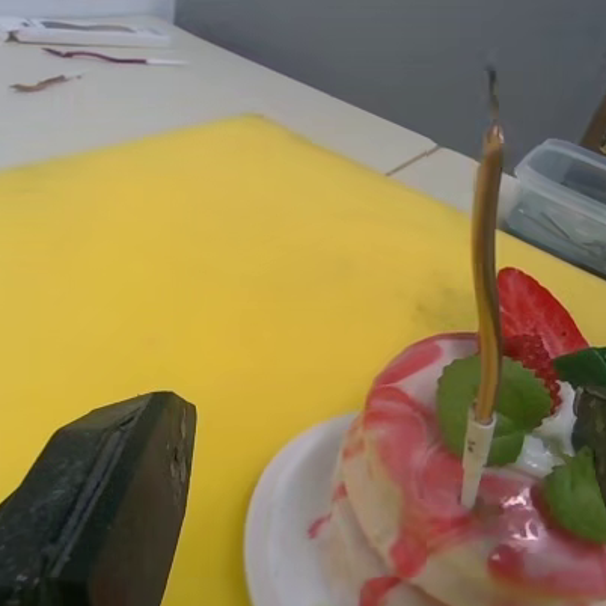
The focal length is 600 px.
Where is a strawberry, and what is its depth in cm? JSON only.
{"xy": [526, 348], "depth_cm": 13.5}
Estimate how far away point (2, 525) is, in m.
0.060
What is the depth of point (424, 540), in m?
0.124
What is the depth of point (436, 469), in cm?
12.8
